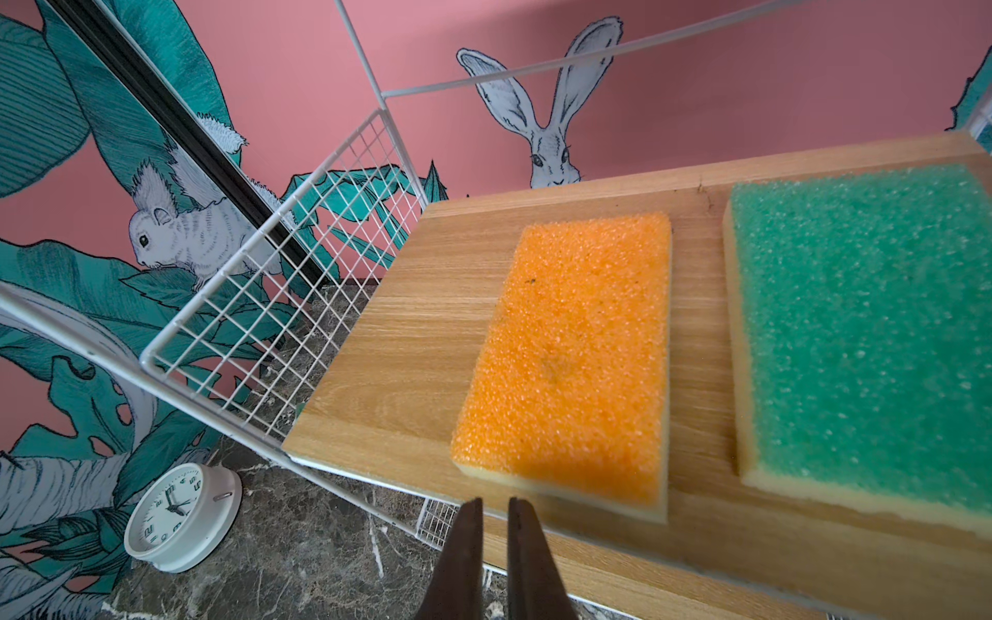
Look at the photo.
[request] Please work out how wide the orange sponge at (579,354) is. [millimeters]
[reply] The orange sponge at (579,354): about 67 millimeters.
[request] How far does the green sponge at (869,332) lie from the point of view of this shot (millimeters)?
[reply] It's roughly 99 millimeters from the lens.
[request] Between the small white clock and the orange sponge at (579,354), which is further from where the shot was taken?
[reply] I think the small white clock.
[request] Sanity check: how long is the orange sponge at (579,354) really (millimeters)?
[reply] My estimate is 114 millimeters.
